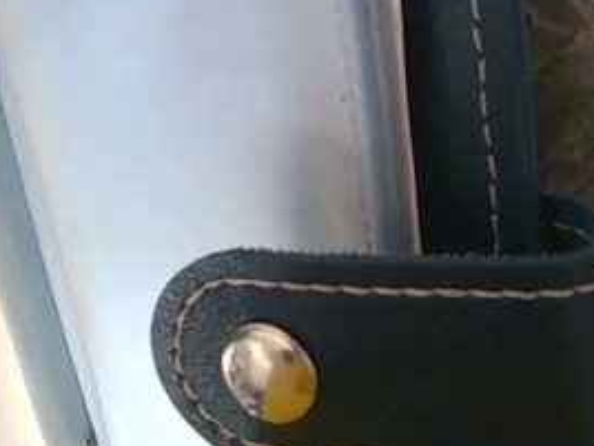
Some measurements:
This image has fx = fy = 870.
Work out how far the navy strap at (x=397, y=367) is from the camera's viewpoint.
Estimated at 7 centimeters.
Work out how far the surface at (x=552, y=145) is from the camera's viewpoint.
Estimated at 9 centimeters.
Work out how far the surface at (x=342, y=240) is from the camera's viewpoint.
Estimated at 9 centimeters.
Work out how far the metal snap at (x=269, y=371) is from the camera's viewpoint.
Estimated at 8 centimeters.
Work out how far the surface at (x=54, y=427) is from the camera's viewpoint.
Estimated at 13 centimeters.
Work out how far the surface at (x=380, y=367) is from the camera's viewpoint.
Estimated at 7 centimeters.
